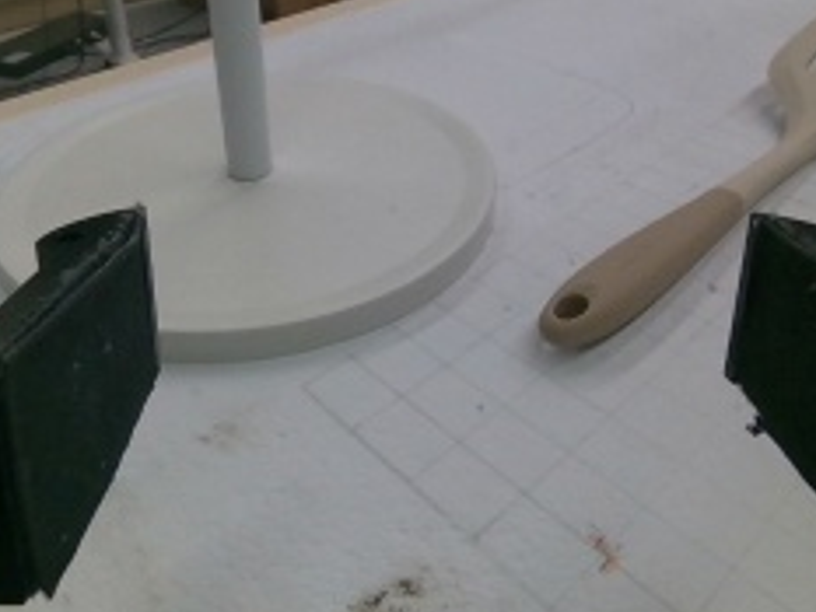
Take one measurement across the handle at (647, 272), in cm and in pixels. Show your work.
Real size ≈ 2.1 cm
Opposite edges: (623, 243), (663, 292)
Size in the image = √((663 - 623)² + (292 - 243)²) = 63 px
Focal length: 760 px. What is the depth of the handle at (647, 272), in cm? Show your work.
Distance from the camera = focal length × real size / size in the image = 760 × 2.1 / 63 = 25.3 cm
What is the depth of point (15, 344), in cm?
6.6
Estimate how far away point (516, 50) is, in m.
0.470
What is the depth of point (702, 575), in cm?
18.2
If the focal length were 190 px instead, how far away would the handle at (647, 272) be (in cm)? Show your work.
Distance from the camera = focal length × real size / size in the image = 190 × 2.1 / 63 = 6.3 cm
